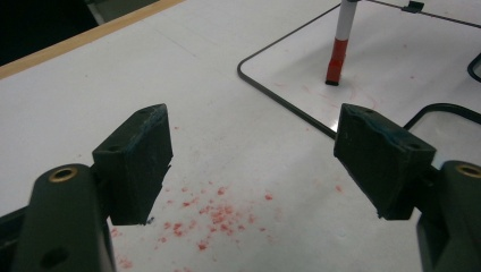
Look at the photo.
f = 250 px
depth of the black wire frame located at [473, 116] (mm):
176
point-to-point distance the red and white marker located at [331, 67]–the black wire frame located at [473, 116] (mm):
105
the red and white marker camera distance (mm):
200
